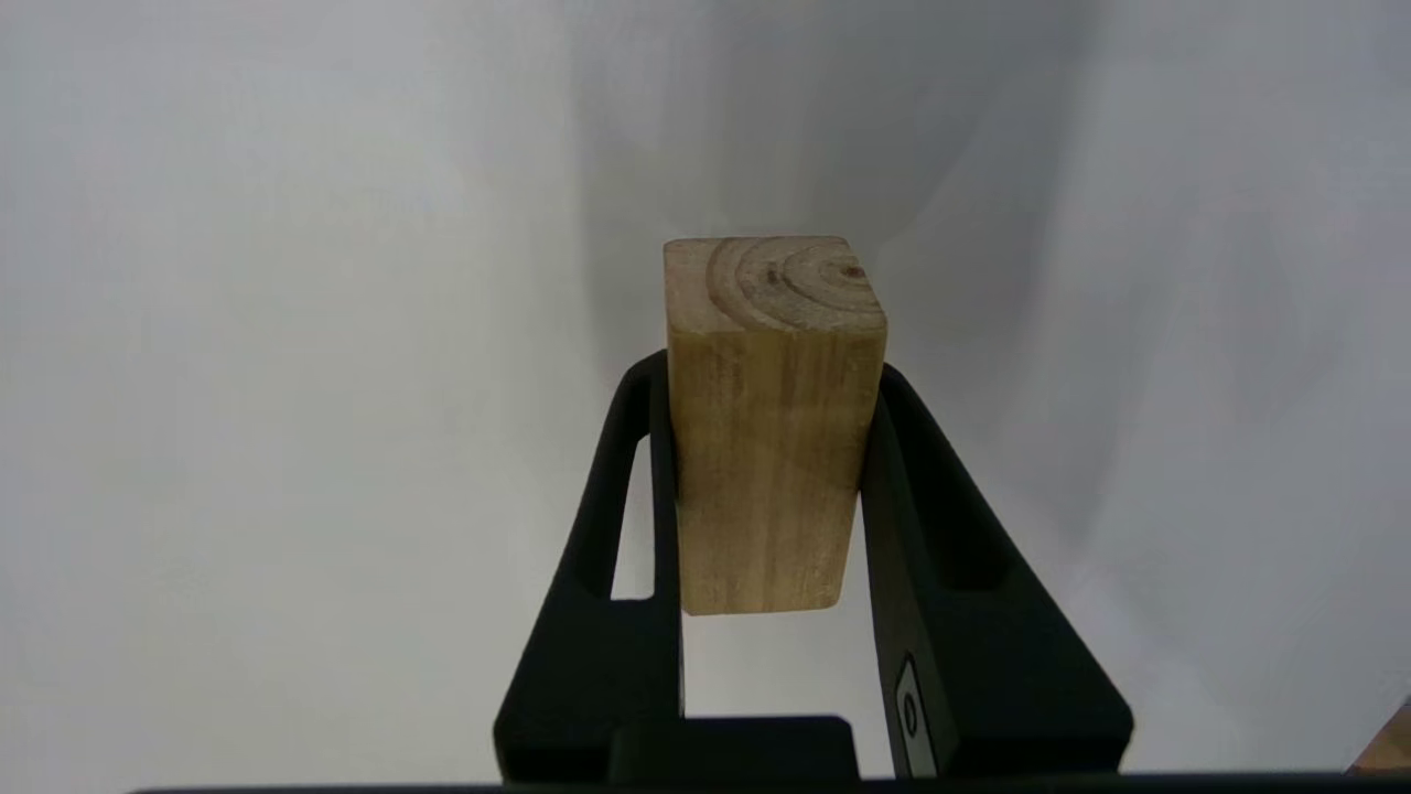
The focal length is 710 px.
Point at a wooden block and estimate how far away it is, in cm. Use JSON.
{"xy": [776, 321], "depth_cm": 9.5}
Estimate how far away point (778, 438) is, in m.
0.104
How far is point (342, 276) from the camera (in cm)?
14.3
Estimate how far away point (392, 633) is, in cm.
20.3
